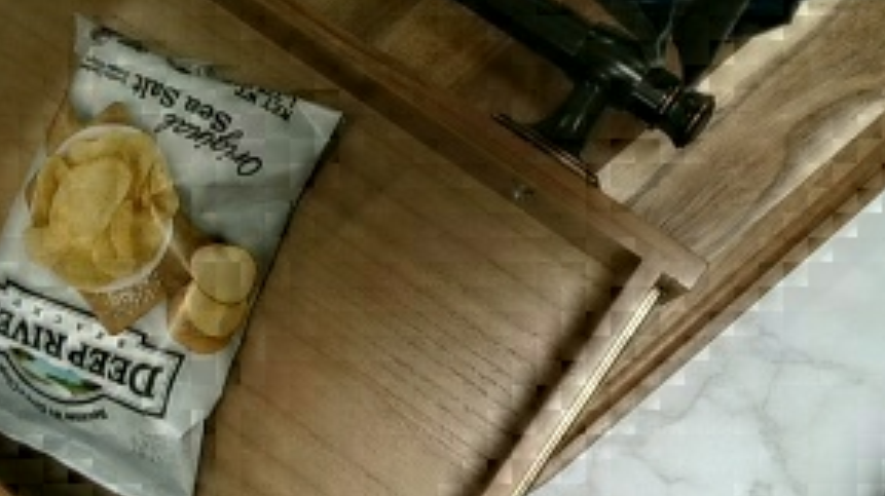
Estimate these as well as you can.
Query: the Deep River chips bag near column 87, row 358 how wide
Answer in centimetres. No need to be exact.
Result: 11 centimetres
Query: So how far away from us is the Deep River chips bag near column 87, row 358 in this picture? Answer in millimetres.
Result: 391 millimetres
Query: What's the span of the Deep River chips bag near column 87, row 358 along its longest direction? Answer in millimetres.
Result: 175 millimetres
